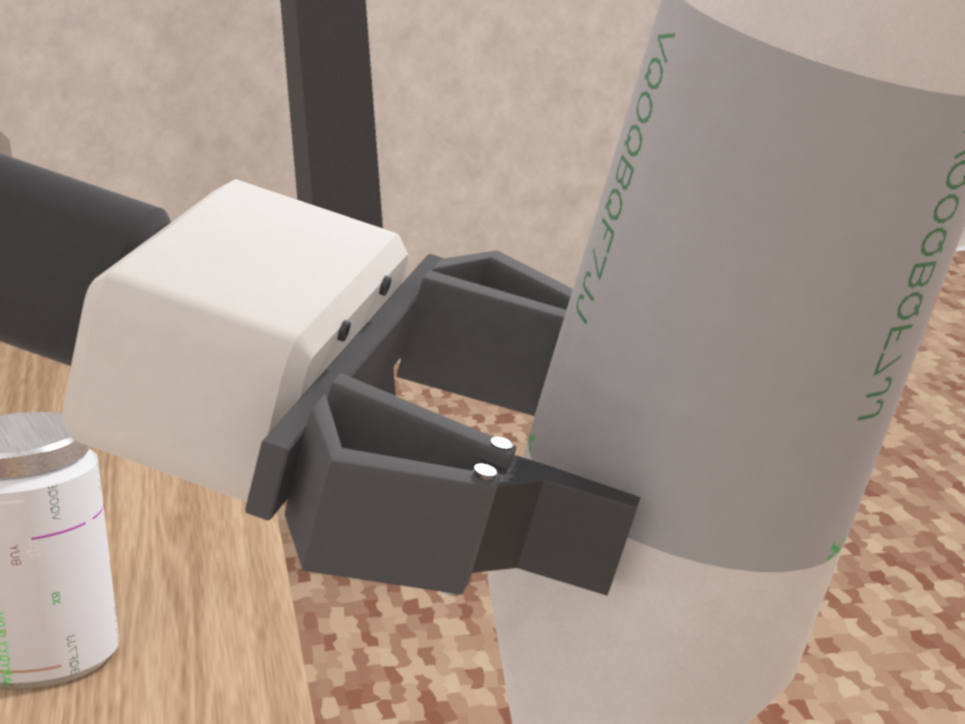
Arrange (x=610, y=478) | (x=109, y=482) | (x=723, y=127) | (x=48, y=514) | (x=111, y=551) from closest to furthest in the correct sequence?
(x=723, y=127), (x=610, y=478), (x=48, y=514), (x=111, y=551), (x=109, y=482)

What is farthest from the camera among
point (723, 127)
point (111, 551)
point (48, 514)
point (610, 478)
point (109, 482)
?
point (109, 482)

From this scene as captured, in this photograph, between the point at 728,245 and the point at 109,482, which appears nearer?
the point at 728,245

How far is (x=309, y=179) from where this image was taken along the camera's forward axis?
3.50 m

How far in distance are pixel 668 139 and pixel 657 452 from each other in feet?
0.21

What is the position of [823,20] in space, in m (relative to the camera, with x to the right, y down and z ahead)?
(0.065, -0.065, 0.398)

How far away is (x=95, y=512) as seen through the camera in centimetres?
112.4

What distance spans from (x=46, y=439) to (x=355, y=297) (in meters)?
0.66

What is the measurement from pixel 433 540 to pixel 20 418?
0.77 metres

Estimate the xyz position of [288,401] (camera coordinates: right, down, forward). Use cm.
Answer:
(-4.1, 0.8, 44.5)

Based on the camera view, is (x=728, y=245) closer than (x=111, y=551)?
Yes

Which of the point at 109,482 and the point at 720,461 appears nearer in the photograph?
the point at 720,461

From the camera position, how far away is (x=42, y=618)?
1108 millimetres

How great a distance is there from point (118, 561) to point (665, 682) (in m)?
0.89

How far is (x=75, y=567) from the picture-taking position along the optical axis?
111.3 cm

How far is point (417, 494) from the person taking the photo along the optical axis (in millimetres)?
418

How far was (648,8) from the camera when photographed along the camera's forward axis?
523.0cm

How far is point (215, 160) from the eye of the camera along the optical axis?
15.709 feet

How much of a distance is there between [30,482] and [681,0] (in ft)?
2.42

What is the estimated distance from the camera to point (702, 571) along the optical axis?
444 mm

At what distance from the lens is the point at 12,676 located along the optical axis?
1115 mm

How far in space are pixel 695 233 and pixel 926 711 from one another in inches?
106.39

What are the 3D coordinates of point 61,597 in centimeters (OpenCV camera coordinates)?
(-22.5, 12.6, 111.0)
